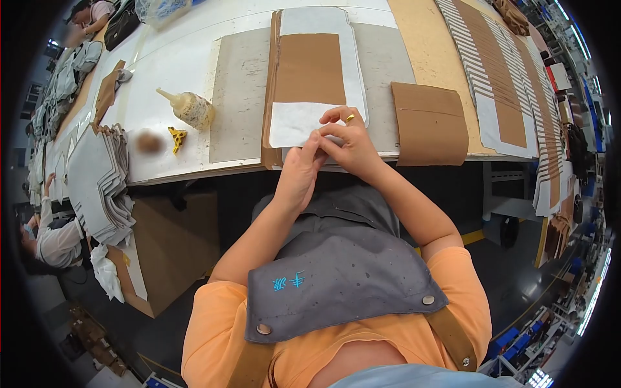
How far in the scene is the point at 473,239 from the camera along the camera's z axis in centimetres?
109.6

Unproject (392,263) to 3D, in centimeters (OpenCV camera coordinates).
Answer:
(9.3, 9.1, 21.6)

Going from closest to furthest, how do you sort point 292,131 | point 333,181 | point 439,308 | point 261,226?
1. point 439,308
2. point 261,226
3. point 292,131
4. point 333,181

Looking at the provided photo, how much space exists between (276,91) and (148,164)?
0.385 meters

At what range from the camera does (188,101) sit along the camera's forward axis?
29.7 cm

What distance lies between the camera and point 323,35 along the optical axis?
361 mm

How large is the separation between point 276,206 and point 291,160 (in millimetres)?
69

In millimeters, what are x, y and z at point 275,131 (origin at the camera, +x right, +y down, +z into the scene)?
(-67, -93, 317)

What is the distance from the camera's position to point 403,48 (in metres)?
0.387

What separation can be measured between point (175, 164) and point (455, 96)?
0.716 m

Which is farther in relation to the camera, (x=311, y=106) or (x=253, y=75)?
(x=253, y=75)

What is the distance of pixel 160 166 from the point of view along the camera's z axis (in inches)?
15.26

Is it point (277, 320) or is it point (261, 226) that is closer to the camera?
point (277, 320)

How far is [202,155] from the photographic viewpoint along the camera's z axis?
0.393 meters

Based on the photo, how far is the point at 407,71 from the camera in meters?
0.391

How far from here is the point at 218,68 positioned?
0.386 metres

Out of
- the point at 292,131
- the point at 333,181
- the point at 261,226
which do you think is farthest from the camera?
the point at 333,181

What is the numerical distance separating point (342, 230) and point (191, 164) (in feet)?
1.170

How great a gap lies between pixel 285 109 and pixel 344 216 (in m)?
0.237

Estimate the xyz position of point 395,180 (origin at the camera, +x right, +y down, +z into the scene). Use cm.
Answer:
(12.6, -1.2, 29.6)

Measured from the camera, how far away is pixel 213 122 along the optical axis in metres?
0.394

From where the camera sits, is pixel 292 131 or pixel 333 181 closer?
pixel 292 131

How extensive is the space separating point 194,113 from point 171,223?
520 mm
